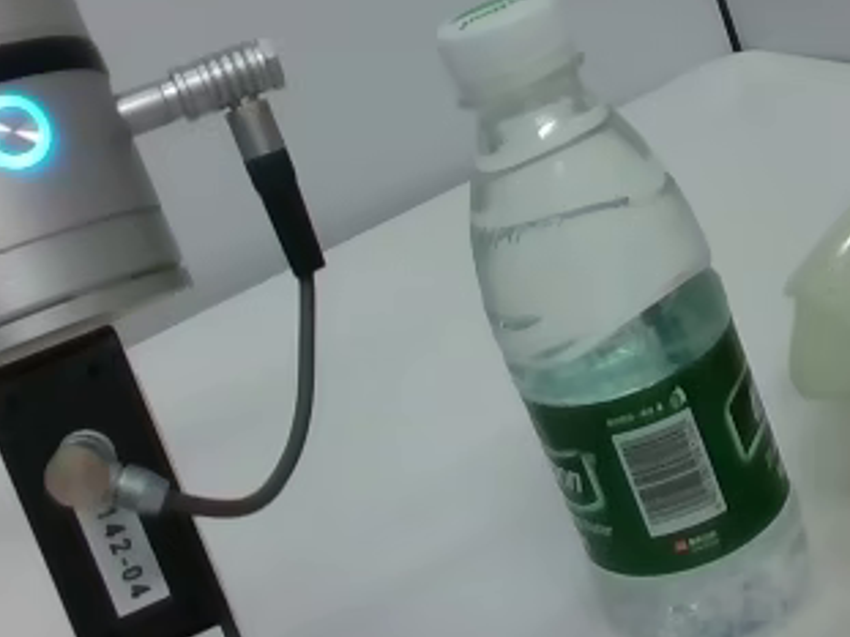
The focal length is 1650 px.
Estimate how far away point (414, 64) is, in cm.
90.1
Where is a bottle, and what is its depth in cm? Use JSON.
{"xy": [632, 433], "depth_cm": 41.1}
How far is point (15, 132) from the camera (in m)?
0.286
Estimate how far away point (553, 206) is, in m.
0.400
